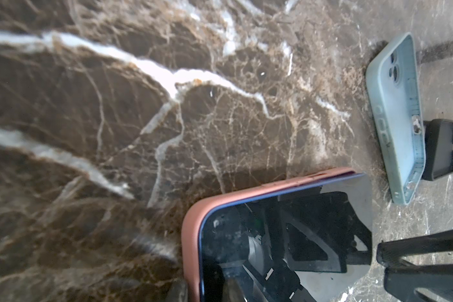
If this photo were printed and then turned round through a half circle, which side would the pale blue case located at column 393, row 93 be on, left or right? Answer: left
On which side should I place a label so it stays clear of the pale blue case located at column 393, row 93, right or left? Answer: left
